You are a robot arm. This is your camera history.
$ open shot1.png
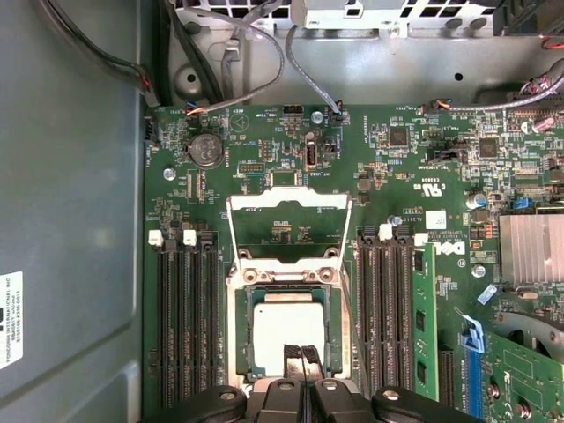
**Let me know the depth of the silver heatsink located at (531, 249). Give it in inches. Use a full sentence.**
The z-distance from the camera to the silver heatsink located at (531, 249) is 8.2 in.

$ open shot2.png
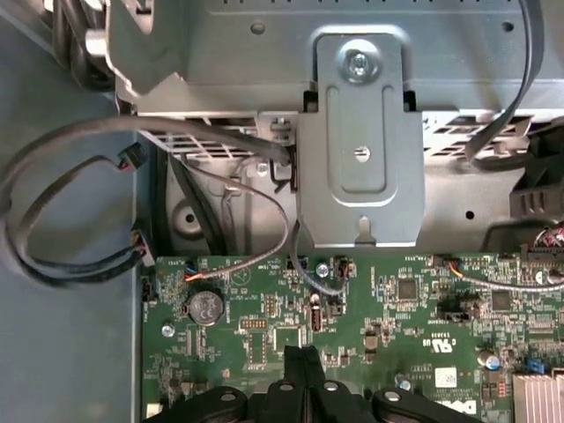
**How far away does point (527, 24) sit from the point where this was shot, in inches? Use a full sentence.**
The camera sees point (527, 24) at a depth of 4.1 in.

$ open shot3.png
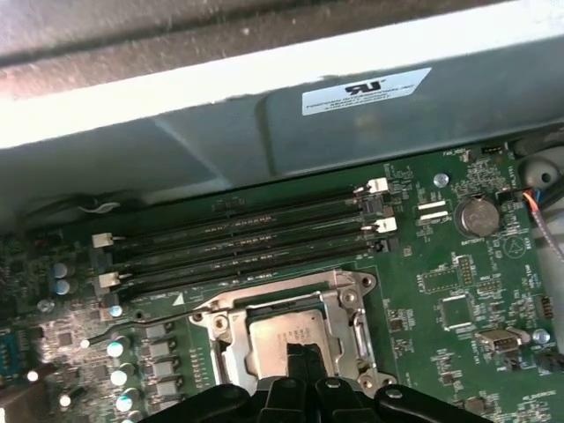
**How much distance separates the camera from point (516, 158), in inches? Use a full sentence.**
The estimated depth of point (516, 158) from the camera is 7.8 in.

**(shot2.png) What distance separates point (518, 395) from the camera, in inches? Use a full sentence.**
Point (518, 395) lies at roughly 8.1 in from the camera.

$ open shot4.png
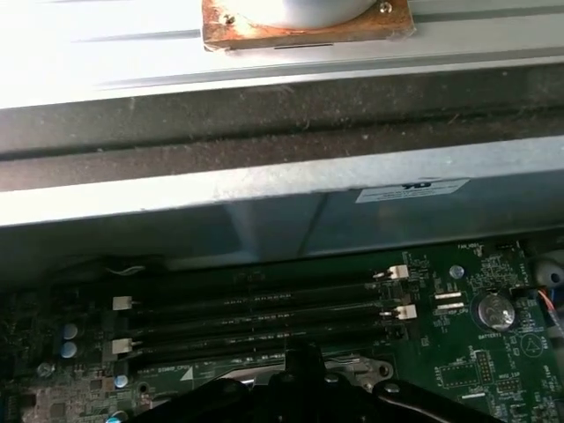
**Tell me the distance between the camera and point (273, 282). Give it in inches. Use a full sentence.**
From the look of it, point (273, 282) is 7.6 in from the camera.

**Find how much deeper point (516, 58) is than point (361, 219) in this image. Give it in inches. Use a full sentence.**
Point (516, 58) sits deeper in the scene than point (361, 219), by 5.4 in.

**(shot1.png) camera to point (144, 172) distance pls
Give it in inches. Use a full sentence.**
From where the picture was taken, point (144, 172) is about 8.7 in away.

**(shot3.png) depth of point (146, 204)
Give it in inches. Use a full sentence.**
Point (146, 204) appears at a camera distance of 7.7 in.

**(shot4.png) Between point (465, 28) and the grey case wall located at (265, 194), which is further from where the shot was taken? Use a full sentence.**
Given the grey case wall located at (265, 194) and point (465, 28), the farther one from the lens is point (465, 28).

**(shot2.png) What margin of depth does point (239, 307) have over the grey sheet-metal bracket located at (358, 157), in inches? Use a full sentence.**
Behind the grey sheet-metal bracket located at (358, 157), at a greater camera distance, sits point (239, 307), by 3.1 in.

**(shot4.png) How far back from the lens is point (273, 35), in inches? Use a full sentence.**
Relative to the camera, point (273, 35) sits at a depth of 9.9 in.

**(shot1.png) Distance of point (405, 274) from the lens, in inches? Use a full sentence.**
From the lens, point (405, 274) is about 8.5 in away.

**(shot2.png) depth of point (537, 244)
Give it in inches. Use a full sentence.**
In camera coordinates, point (537, 244) has a depth of 8.3 in.

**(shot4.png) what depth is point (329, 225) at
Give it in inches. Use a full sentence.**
The distance between the lens and point (329, 225) is 5.0 in.

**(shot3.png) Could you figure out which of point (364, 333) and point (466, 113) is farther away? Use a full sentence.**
From the camera's viewpoint, the farther of point (364, 333) and point (466, 113) is point (364, 333).

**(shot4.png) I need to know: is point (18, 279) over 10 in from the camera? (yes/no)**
no

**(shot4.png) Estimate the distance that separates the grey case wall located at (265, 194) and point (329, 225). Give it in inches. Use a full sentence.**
The distance of the grey case wall located at (265, 194) from point (329, 225) is about 3.1 in.

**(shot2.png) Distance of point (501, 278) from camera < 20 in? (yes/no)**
yes

